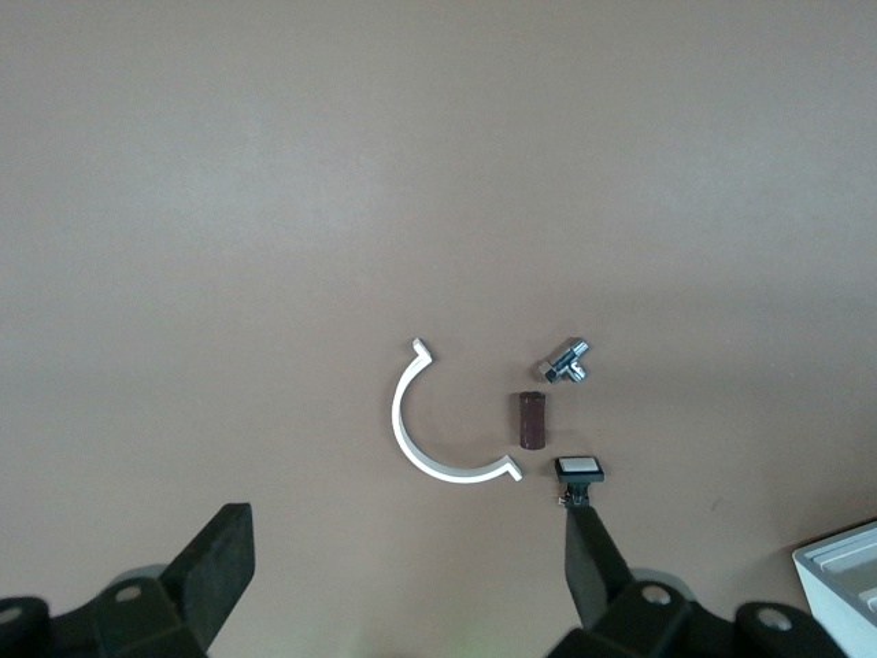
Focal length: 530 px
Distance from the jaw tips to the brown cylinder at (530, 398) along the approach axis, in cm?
42.6 centimeters.

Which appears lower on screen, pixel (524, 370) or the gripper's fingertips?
The gripper's fingertips.

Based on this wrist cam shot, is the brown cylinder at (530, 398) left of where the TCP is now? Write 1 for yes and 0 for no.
0

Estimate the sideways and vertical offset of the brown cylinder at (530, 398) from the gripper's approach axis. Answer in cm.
Right by 10.8 centimeters, then down by 4.6 centimeters.

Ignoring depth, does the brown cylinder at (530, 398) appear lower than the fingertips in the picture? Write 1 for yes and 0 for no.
0.

